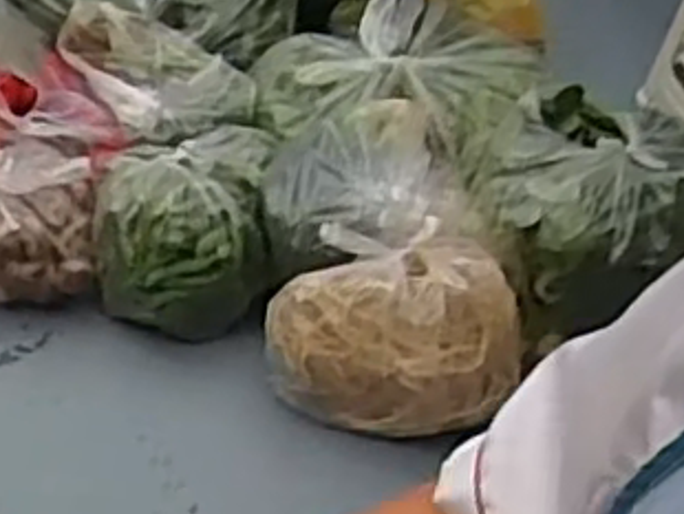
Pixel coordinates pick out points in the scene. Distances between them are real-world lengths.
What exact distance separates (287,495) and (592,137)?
20.77 inches

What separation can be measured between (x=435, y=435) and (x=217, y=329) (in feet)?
0.962

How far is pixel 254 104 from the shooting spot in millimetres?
1681

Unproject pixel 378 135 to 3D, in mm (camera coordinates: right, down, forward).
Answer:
(43, -147, 1604)

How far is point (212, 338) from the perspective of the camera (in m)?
1.569

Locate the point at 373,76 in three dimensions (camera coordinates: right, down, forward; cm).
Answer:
(4.0, -22.9, 168.0)

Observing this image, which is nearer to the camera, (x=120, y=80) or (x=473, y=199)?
(x=473, y=199)

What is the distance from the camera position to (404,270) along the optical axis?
1418 mm

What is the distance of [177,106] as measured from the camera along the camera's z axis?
1.629 metres

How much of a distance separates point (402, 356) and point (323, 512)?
18.9 centimetres

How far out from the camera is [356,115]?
5.357ft

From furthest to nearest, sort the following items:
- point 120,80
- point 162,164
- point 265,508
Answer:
point 120,80 > point 162,164 > point 265,508

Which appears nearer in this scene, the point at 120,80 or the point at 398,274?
the point at 398,274

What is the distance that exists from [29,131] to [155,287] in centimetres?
28.8

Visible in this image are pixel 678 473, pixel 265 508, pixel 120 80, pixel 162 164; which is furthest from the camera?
pixel 120 80

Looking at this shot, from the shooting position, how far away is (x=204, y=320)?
5.080 feet

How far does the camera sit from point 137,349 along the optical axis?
1.545 m

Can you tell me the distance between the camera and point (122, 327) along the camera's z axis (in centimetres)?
156.2

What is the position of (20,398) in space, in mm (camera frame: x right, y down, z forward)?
(-362, 159, 1455)

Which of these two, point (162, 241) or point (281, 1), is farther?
point (281, 1)

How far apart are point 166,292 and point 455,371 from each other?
34.9 cm

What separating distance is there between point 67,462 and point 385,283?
1.299 ft

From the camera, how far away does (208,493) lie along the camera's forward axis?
1396 millimetres
